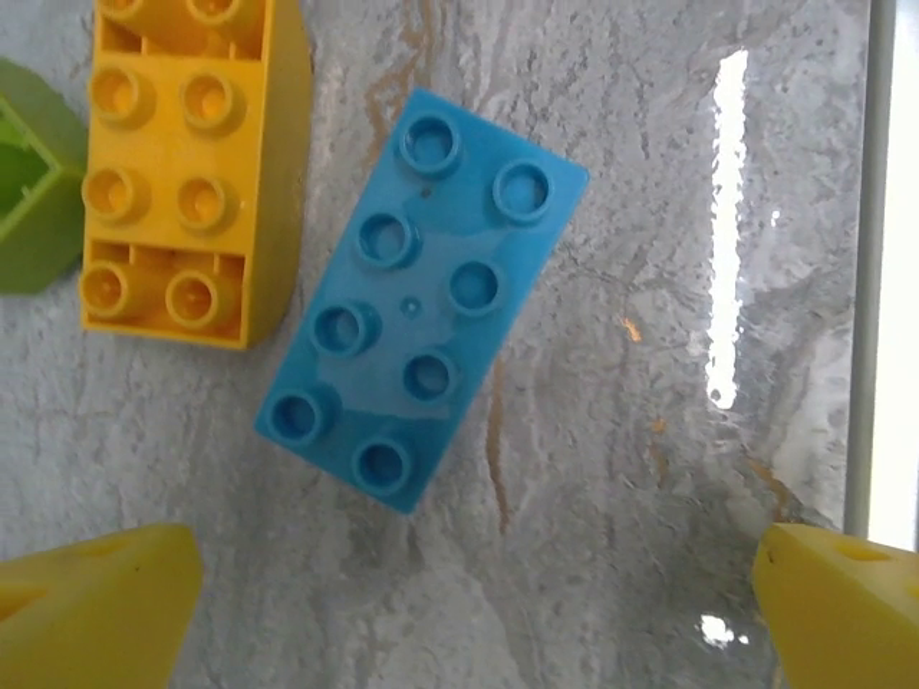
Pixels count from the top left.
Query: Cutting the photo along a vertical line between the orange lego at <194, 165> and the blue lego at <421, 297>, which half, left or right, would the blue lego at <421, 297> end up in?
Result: right
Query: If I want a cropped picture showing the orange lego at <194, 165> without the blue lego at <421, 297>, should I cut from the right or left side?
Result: right
